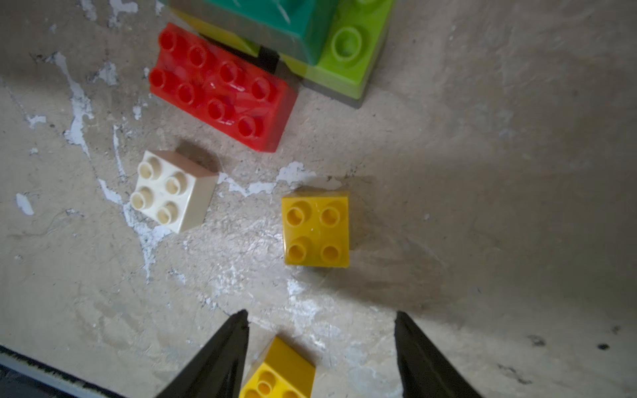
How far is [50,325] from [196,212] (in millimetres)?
174

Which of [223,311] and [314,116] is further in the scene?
[223,311]

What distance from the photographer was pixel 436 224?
114 millimetres

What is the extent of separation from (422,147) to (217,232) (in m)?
0.12

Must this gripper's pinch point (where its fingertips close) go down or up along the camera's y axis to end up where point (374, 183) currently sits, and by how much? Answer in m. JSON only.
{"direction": "up", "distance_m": 0.057}

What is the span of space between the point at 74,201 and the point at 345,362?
0.20 metres

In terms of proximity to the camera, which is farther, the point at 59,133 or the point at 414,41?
the point at 59,133

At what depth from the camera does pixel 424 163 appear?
11.1cm

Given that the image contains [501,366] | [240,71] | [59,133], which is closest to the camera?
[240,71]

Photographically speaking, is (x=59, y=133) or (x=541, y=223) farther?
(x=59, y=133)

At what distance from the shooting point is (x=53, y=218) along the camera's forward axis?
16.0 centimetres

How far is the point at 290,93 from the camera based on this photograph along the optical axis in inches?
4.26

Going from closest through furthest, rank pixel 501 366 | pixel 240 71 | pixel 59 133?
1. pixel 240 71
2. pixel 501 366
3. pixel 59 133

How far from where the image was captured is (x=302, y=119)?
118 mm

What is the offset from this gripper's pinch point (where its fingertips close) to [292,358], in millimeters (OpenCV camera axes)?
(-15, 39, 39)

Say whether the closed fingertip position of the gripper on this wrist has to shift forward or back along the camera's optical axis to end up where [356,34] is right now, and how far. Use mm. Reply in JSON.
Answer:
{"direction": "back", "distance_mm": 23}

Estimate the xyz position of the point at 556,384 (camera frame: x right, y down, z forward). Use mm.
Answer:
(124, 90, 115)

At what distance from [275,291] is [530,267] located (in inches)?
5.26

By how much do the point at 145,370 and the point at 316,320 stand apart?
0.14 m

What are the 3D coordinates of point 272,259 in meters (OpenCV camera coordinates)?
(-0.026, 0.034, 0.133)

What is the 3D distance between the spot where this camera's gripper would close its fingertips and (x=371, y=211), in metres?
0.06

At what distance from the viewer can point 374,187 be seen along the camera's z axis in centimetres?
11.7

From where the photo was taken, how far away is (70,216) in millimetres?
156

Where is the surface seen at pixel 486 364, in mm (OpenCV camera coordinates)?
(91, 84, 120)

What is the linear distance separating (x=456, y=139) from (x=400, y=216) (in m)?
0.04

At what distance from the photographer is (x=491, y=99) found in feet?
0.33

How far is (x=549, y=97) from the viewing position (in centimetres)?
9.8
